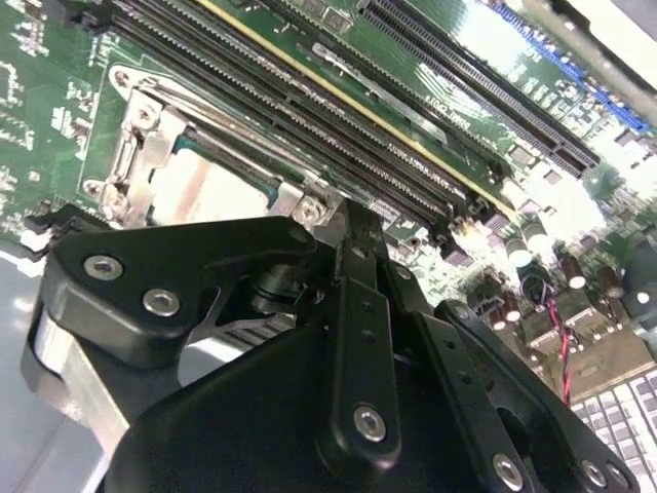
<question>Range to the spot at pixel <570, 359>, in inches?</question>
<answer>It's 7 in away.</answer>
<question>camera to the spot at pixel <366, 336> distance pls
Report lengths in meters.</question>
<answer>It's about 0.09 m away.</answer>
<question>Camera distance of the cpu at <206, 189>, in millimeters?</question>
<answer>Its depth is about 160 mm.</answer>
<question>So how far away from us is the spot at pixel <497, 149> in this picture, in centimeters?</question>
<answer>Somewhere near 14 cm.</answer>
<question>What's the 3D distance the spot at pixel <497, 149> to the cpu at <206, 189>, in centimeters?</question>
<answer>Around 11 cm.</answer>
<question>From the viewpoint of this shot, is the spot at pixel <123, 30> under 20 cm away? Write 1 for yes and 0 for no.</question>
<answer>1</answer>
